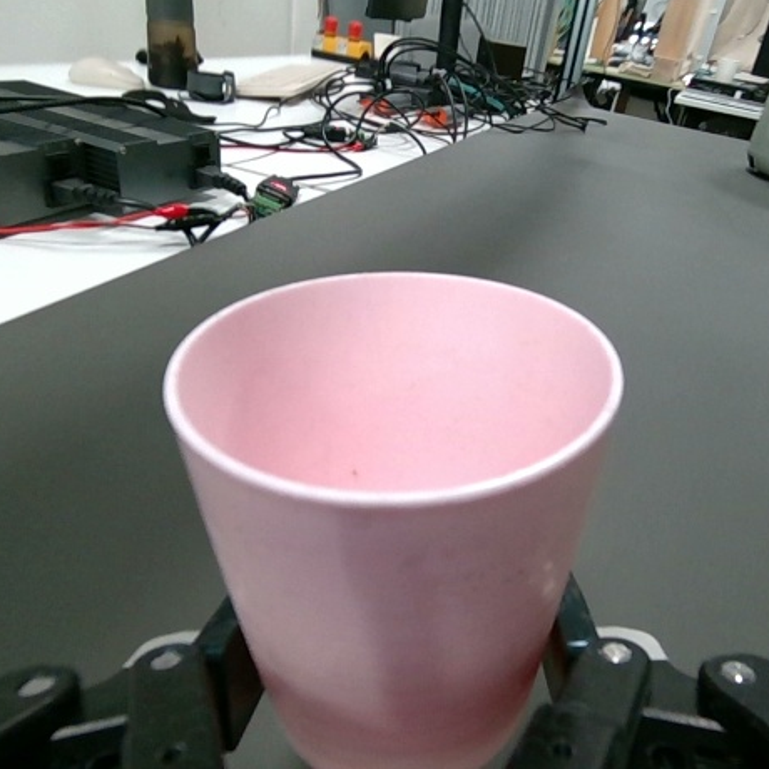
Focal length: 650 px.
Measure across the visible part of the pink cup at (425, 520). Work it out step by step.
Actual size ~ 5.4 cm
Edge pixels: (204, 520), (582, 520)
Size in pixels = 582 - 204 = 378 px
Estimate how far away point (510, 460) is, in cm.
13.2
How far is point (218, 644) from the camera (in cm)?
12.4
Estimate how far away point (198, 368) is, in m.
0.111
